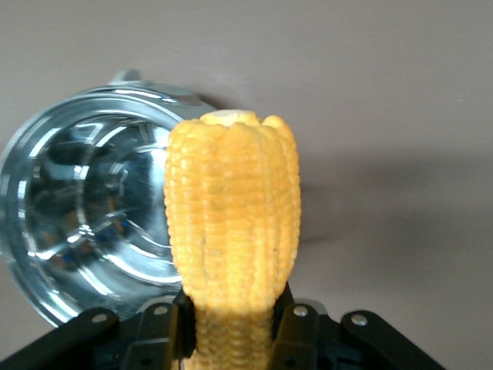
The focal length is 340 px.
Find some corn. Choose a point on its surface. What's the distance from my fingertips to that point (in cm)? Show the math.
Where the fingertips would meet: at (241, 285), depth ~ 16.4 cm
Corn: at (233, 178), depth ~ 10.4 cm
Forward = object depth - fingertip depth = 10.4 - 16.4 = -6.0 cm
Right of the fingertips ~ 0.1 cm
Down from the fingertips ~ -5.5 cm
Distance = sqrt(forward**2 + right**2 + down**2) = sqrt((-6.0)**2 + 0.1**2 + (-5.5)**2) = 8.1 cm
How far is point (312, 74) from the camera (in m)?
0.37
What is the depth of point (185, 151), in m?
0.11
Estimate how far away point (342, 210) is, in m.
0.39
